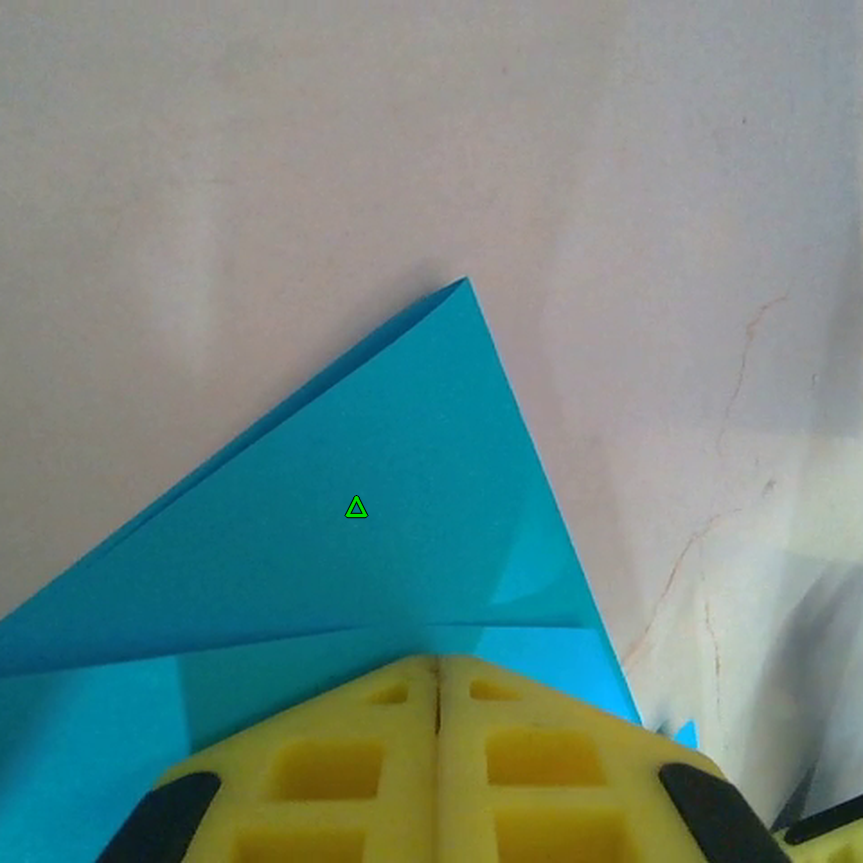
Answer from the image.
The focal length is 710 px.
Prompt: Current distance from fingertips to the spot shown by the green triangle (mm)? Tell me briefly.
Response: I'd put it at 30 mm.

